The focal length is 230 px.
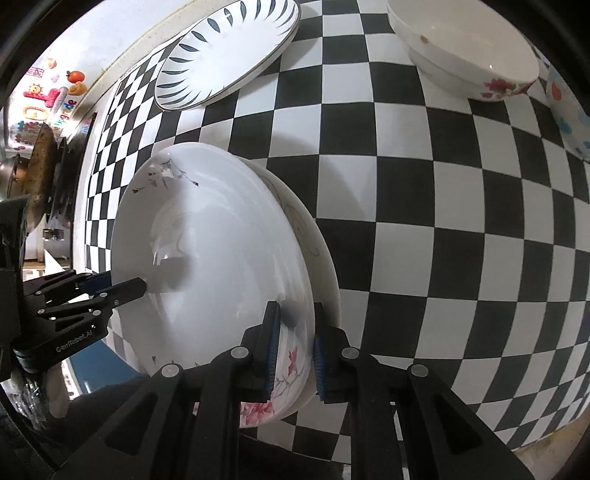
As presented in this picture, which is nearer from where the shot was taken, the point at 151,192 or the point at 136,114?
the point at 151,192

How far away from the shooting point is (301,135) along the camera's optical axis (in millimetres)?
185

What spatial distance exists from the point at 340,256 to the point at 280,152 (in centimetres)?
10.7

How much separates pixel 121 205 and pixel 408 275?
0.25 m

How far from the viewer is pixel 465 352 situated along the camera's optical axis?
147 millimetres

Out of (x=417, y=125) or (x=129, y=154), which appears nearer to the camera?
(x=417, y=125)

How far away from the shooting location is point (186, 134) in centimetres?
22.1

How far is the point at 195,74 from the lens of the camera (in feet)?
0.71

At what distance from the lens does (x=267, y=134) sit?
0.19m

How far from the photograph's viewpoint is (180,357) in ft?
0.56

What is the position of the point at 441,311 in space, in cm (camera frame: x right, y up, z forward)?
(11.9, -5.0, 15.5)

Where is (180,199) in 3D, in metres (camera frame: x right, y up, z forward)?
(-0.095, 0.041, 0.163)

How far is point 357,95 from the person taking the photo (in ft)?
0.55

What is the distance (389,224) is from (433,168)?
62 millimetres

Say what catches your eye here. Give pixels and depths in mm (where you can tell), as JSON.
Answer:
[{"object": "bowl", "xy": [464, 55]}, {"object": "chequered worktop", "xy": [423, 229], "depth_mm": 158}]

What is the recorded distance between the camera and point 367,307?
17.4 centimetres

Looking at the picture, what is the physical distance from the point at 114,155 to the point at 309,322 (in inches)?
16.86

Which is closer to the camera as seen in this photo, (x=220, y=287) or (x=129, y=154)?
(x=220, y=287)
